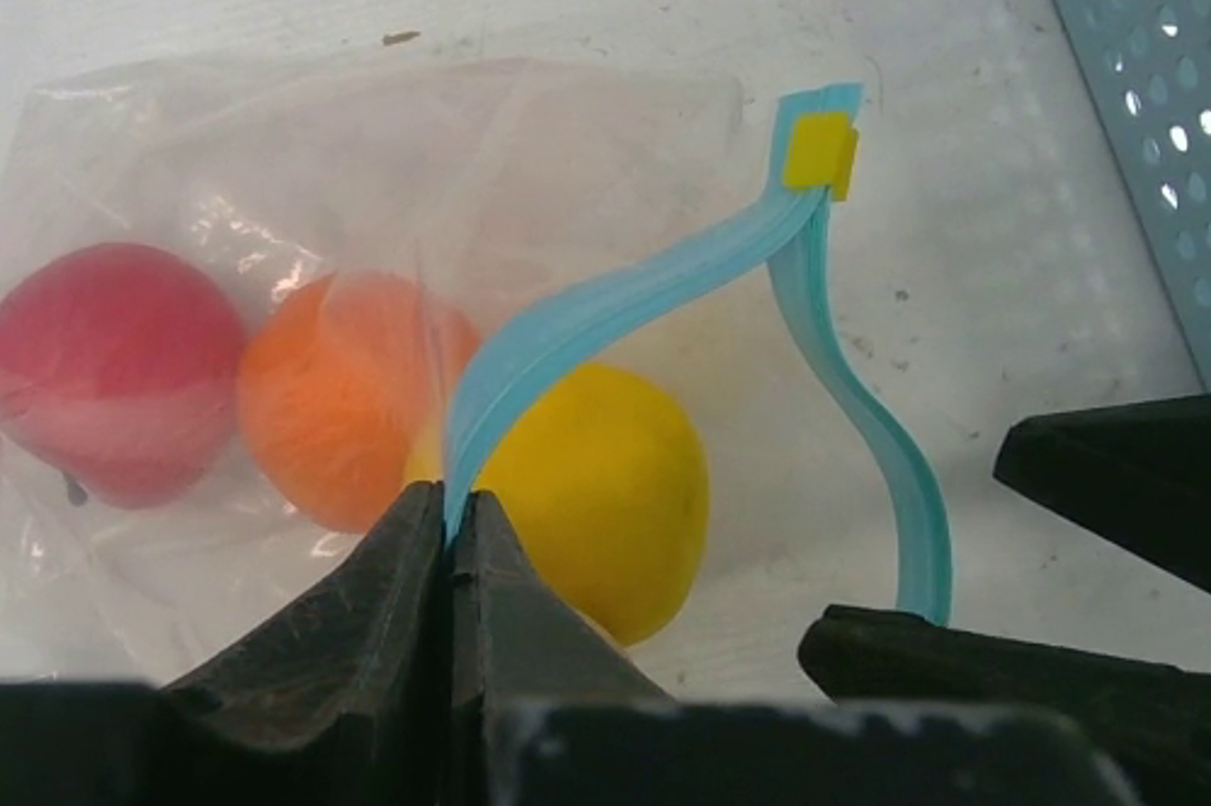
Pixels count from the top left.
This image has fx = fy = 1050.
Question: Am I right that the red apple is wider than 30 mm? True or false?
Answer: true

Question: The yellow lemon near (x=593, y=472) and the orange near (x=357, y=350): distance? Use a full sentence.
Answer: The estimated distance from the orange near (x=357, y=350) to the yellow lemon near (x=593, y=472) is 82 mm.

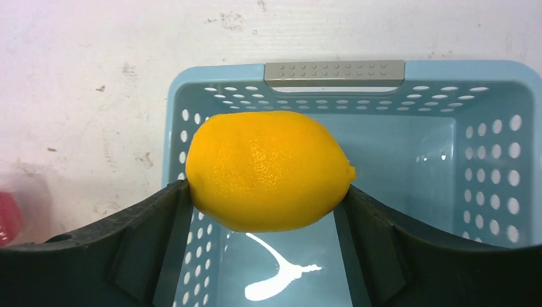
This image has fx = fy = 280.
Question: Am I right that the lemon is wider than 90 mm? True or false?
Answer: false

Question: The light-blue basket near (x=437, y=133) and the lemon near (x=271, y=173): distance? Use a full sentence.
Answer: The estimated distance from the lemon near (x=271, y=173) to the light-blue basket near (x=437, y=133) is 168 mm.

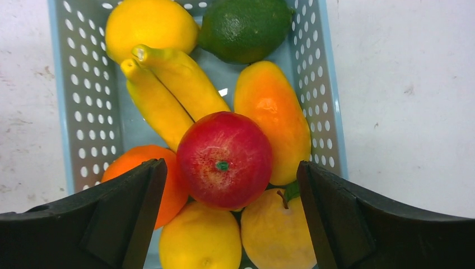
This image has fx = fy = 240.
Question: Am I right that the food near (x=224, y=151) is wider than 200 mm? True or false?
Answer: false

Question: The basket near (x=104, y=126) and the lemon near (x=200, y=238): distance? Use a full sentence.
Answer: The estimated distance from the lemon near (x=200, y=238) to the basket near (x=104, y=126) is 136 mm.

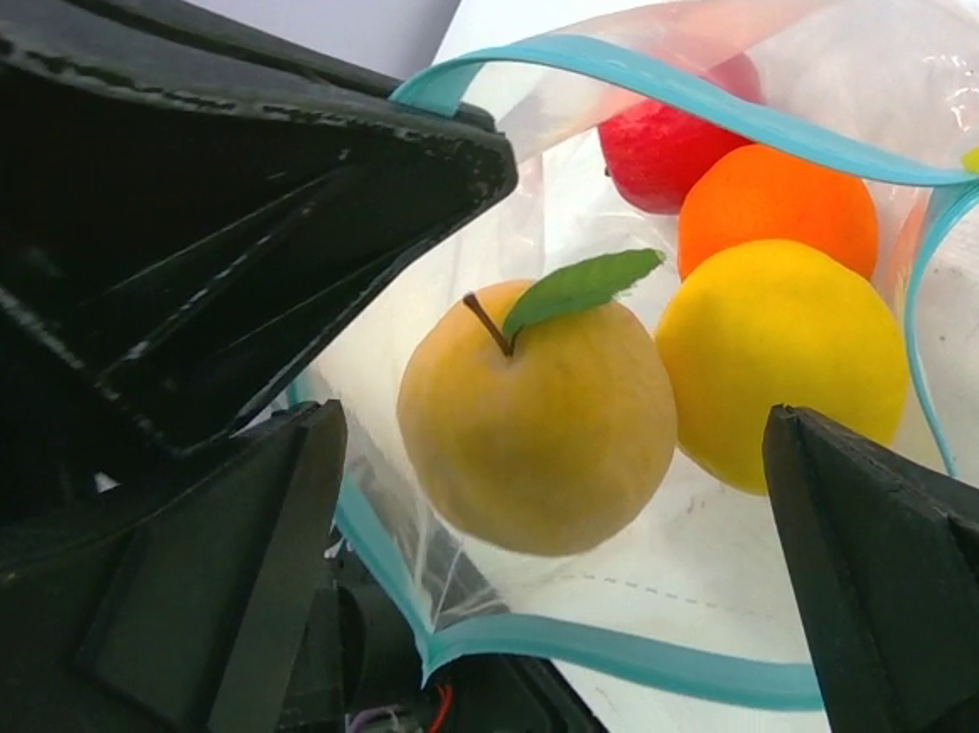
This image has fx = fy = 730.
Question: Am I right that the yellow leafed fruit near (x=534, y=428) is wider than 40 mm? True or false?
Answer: true

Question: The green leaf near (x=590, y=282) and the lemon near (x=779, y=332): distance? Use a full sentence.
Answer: The estimated distance from the lemon near (x=779, y=332) to the green leaf near (x=590, y=282) is 52 mm.

